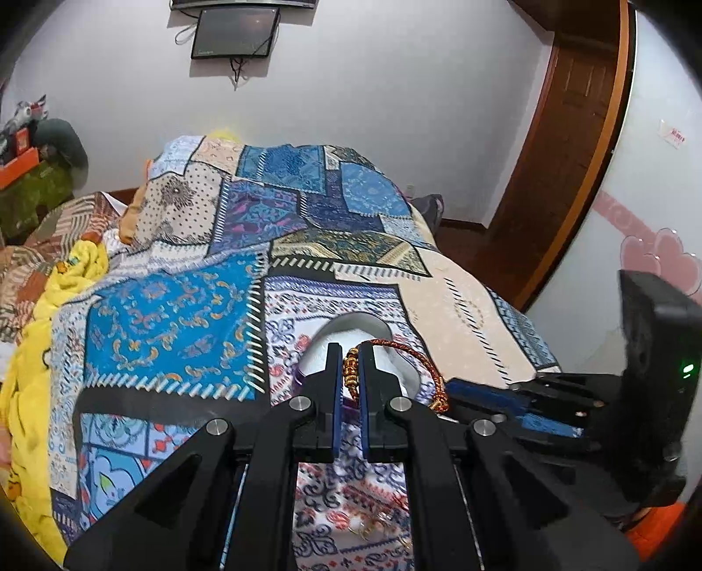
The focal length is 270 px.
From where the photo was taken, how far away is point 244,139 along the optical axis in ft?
3.97

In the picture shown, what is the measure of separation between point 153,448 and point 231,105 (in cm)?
146.7

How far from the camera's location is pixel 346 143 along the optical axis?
4.630 ft

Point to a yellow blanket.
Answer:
[26, 352]

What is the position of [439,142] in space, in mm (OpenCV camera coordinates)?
(584, -929, 1545)

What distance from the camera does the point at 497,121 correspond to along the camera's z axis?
4.908 ft

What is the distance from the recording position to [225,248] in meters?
0.44

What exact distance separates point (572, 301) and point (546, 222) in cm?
84.5

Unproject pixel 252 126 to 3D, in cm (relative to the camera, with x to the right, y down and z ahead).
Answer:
(-52.4, -82.7, 117.7)

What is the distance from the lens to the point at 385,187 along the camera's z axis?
787mm

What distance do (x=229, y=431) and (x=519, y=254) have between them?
207.8 cm

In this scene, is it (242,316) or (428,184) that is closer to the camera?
(242,316)

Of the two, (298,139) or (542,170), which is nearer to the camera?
(298,139)

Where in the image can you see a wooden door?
[566,132]

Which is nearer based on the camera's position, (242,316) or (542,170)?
(242,316)

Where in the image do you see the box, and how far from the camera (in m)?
(351, 325), 0.248 m

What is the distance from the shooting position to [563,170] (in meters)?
1.26

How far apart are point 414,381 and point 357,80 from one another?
150.5 centimetres

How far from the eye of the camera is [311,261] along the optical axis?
327 mm

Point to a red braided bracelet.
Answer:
(428, 367)

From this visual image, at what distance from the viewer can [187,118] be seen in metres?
1.01
